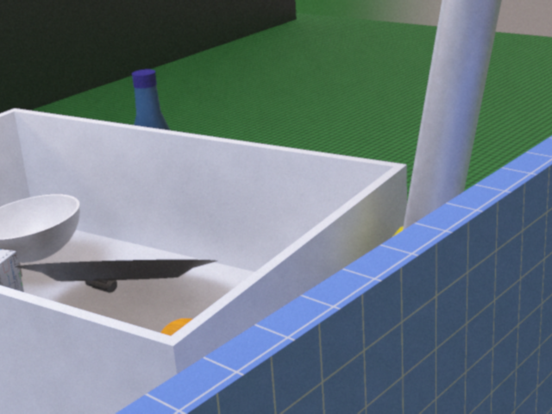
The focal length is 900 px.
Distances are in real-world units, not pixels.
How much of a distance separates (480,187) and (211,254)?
2.332 ft

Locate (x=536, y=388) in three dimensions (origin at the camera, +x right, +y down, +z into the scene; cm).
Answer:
(15.5, 10.8, 54.0)

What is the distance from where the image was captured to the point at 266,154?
3.411 ft

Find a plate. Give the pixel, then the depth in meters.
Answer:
[116, 269], 0.935 meters

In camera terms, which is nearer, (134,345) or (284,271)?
(134,345)

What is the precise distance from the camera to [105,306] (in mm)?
1059

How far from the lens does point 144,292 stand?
108.5 cm

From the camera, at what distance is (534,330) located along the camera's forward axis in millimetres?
518

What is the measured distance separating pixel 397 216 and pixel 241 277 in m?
0.24

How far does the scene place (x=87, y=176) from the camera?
3.996 feet

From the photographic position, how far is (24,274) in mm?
1152

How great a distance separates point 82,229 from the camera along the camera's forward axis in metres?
1.26

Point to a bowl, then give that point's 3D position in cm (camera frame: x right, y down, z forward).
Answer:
(29, 222), at (-32.4, 2.0, 118.0)

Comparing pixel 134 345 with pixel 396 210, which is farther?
pixel 396 210

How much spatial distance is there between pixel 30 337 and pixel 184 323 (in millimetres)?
186

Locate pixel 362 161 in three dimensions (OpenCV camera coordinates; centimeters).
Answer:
(9.3, -4.9, 97.3)

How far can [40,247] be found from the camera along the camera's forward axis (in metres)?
1.08

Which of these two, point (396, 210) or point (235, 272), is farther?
point (235, 272)

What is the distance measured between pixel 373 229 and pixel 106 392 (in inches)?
12.94
